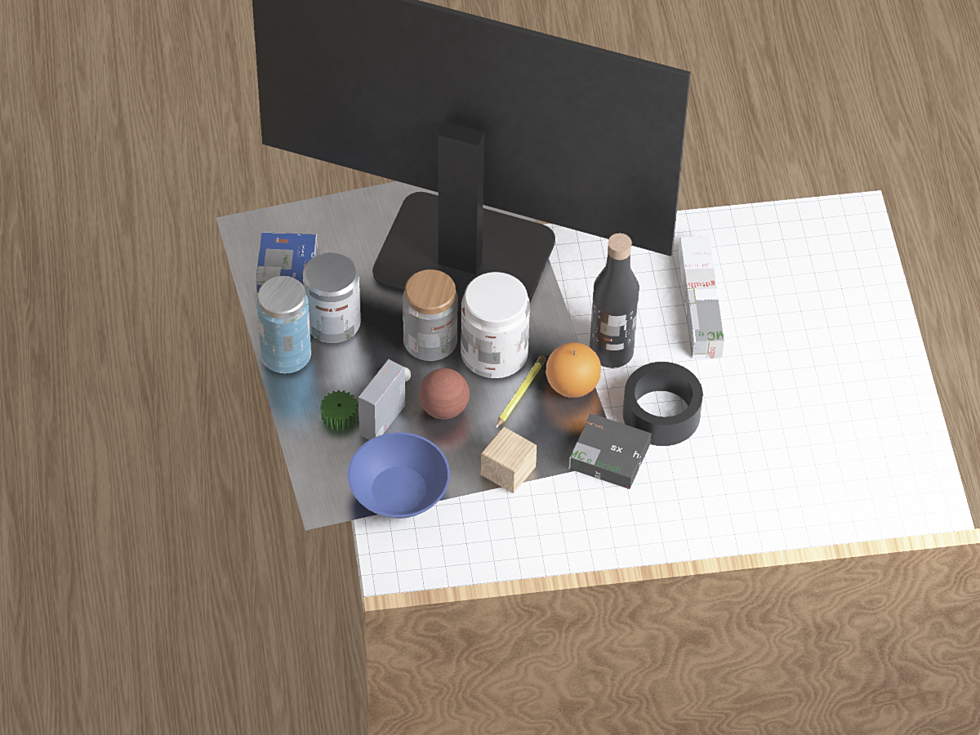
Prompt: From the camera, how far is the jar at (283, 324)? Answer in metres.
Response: approx. 4.03 m

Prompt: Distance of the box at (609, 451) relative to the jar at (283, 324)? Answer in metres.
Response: approx. 0.45 m

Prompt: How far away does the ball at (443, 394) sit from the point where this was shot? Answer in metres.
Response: approx. 4.04 m

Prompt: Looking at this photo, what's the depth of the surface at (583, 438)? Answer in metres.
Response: approx. 4.04 m

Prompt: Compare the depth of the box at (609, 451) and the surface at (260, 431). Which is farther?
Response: the surface at (260, 431)

